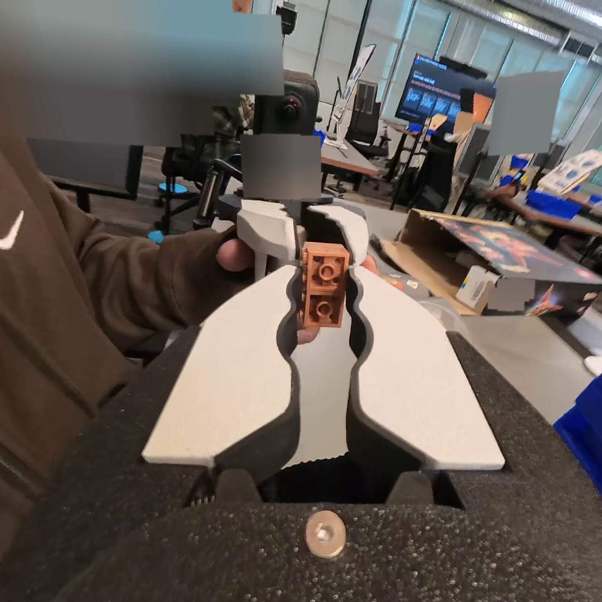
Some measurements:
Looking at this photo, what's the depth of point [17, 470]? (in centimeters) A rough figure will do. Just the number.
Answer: 19
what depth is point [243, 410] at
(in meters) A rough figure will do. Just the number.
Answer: 0.07
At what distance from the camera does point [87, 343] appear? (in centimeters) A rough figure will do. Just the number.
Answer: 25
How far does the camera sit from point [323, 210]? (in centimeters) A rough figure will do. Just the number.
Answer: 21
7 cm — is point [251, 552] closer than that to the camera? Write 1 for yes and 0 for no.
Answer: 1
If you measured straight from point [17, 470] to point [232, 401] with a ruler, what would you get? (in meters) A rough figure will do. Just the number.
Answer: 0.18
